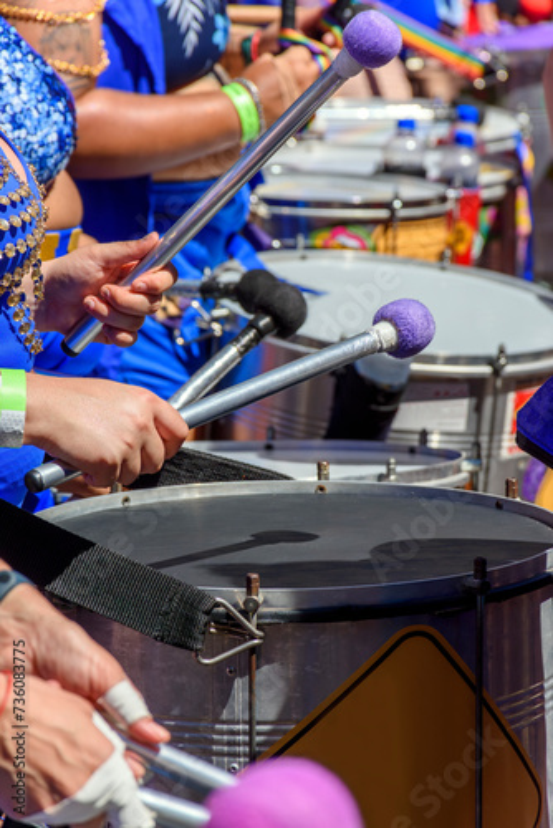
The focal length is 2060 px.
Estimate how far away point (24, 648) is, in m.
1.328
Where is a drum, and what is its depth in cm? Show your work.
Pixel: (346, 461)
Opposite edges: (187, 447), (472, 471)
Size in pixels = √((472 - 187)² + (471 - 447)²) = 286 px
Physical size ≈ 29.3 cm
Depth = focal length · physical size / size in pixels = 2060 · 29.3 / 286 = 211.0 cm
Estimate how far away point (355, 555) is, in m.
1.610
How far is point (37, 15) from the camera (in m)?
2.017
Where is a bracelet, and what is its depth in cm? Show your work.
Pixel: (244, 110)
Opposite edges: (234, 81), (255, 138)
Size in pixels = √((255 - 234)² + (138 - 81)²) = 61 px
Physical size ≈ 6.7 cm
Depth = focal length · physical size / size in pixels = 2060 · 6.7 / 61 = 226.3 cm
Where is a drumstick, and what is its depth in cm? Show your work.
Pixel: (383, 336)
Opposite edges: (25, 482), (429, 317)
Size in pixels = √((429 - 25)² + (482 - 317)²) = 436 px
Physical size ≈ 34.1 cm
Depth = focal length · physical size / size in pixels = 2060 · 34.1 / 436 = 161.1 cm
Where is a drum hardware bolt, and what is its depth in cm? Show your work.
Pixel: (252, 659)
Opposite edges: (252, 572), (252, 760)
Size in pixels = 760 - 572 = 188 px
Physical size ≈ 13.5 cm
Depth = focal length · physical size / size in pixels = 2060 · 13.5 / 188 = 147.9 cm
